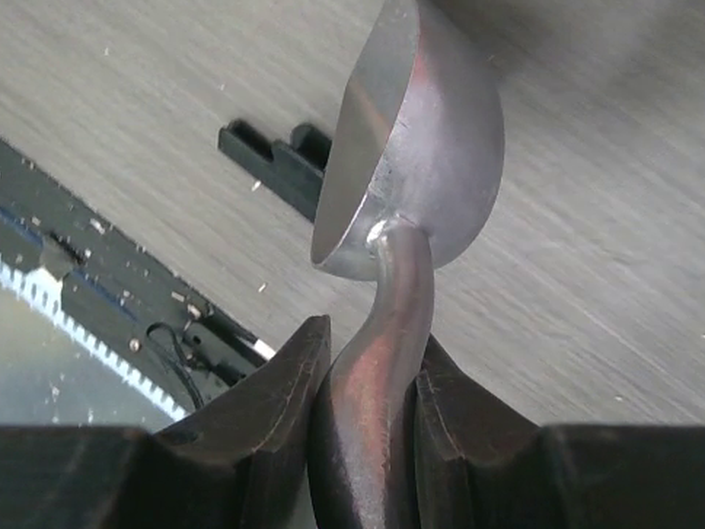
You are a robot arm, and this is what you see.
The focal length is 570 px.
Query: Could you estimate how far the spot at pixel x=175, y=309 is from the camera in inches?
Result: ~15.4 inches
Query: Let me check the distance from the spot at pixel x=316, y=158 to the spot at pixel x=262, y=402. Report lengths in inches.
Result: ~8.0 inches
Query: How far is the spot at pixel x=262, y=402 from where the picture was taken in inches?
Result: ~3.6 inches
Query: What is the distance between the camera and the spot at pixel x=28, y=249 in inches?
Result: ~16.8 inches
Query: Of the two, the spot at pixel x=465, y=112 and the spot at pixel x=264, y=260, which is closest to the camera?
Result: the spot at pixel x=465, y=112
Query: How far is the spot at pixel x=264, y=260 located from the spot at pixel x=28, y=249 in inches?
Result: ~8.2 inches
